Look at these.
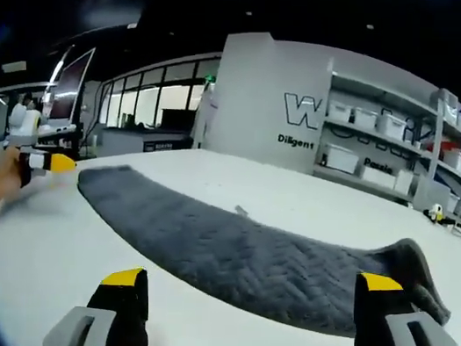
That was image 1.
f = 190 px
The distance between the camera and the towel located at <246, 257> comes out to 21 centimeters.
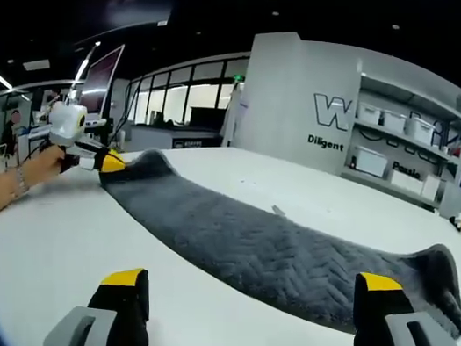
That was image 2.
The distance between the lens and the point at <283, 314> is 12 centimeters.
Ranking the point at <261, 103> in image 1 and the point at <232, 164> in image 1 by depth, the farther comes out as the point at <261, 103> in image 1.
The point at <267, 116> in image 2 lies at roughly 268 centimeters from the camera.
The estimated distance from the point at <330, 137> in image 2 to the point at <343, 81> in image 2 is 88 centimeters.
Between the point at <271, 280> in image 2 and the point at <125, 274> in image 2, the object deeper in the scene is the point at <271, 280> in image 2.
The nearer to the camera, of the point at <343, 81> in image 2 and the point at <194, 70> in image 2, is the point at <343, 81> in image 2.
